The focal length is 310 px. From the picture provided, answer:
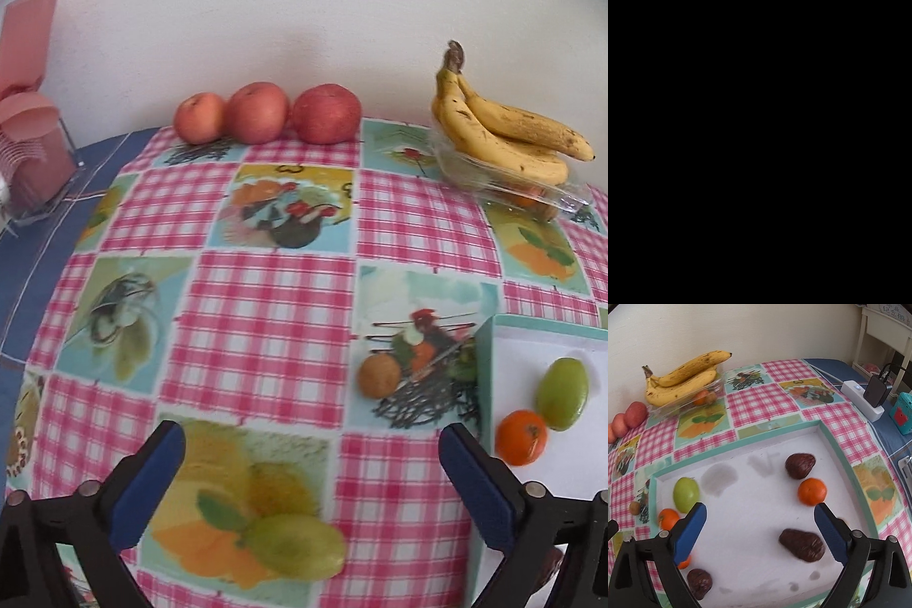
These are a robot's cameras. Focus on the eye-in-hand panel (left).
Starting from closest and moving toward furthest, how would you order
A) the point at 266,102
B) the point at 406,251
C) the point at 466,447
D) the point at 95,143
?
the point at 466,447 → the point at 406,251 → the point at 266,102 → the point at 95,143

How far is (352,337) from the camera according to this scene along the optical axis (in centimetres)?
20.0

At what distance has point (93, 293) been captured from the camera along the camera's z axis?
0.754ft

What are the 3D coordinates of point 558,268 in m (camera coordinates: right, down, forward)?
(0.240, -0.041, 0.215)

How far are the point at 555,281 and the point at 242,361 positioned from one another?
0.274m

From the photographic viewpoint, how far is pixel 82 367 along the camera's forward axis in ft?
0.644

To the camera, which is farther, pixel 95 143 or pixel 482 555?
pixel 95 143

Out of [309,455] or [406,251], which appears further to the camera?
[406,251]

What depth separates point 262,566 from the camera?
0.129 meters

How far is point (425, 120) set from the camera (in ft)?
1.096

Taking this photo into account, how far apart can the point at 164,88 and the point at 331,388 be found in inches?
17.93

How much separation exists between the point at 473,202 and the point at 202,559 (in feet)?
1.224

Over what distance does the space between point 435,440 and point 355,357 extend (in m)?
0.076

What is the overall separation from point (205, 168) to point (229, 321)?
19.1cm

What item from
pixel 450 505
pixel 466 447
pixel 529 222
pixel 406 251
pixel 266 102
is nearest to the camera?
pixel 466 447

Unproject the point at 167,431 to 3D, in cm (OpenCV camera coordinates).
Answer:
(-4.8, 4.3, 9.1)

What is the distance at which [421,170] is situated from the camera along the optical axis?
0.953 feet

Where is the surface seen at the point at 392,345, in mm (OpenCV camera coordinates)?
(59, 27, 196)

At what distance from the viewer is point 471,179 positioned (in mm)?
235

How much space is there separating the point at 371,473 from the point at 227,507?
0.089 metres

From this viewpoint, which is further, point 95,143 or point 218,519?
point 95,143

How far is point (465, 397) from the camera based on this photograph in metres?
0.175

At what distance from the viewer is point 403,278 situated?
0.710 feet
